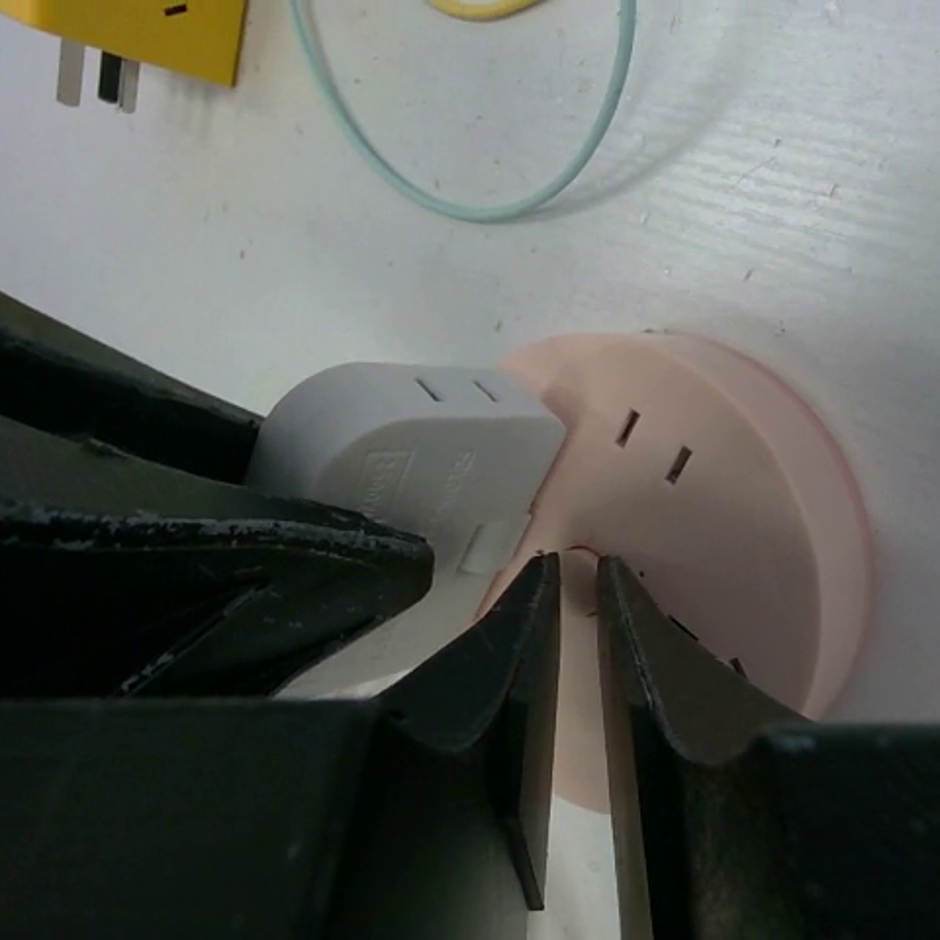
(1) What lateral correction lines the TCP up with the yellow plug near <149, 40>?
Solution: 0.129 m to the left.
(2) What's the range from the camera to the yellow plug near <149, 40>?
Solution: Approximately 0.227 m.
